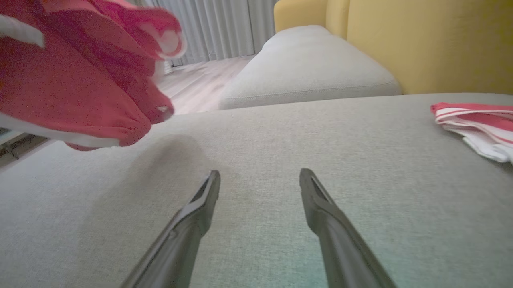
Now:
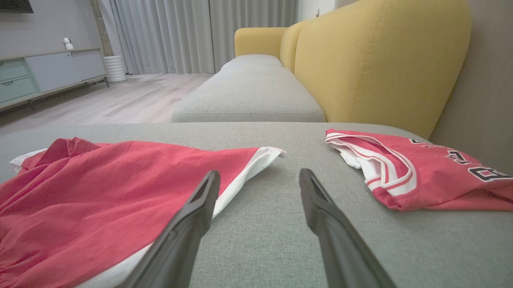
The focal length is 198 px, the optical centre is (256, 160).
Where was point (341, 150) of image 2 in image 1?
[465, 133]
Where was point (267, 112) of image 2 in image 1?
[326, 88]
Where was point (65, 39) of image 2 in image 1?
hidden
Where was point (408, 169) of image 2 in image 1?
out of view
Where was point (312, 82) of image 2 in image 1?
[376, 47]
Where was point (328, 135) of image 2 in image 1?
[438, 112]
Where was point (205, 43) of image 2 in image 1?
[243, 23]
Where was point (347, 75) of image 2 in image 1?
[436, 29]
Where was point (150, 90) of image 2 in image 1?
[194, 80]
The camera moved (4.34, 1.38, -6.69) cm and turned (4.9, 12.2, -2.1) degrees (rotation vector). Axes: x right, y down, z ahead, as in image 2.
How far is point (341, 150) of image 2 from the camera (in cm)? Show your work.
In image 1: (465, 133)
Lens distortion: too large to triangulate
Estimated depth ≈ 32.0 cm
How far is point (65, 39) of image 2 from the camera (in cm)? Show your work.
In image 1: hidden, so can't triangulate
Estimated depth ≈ 225.4 cm
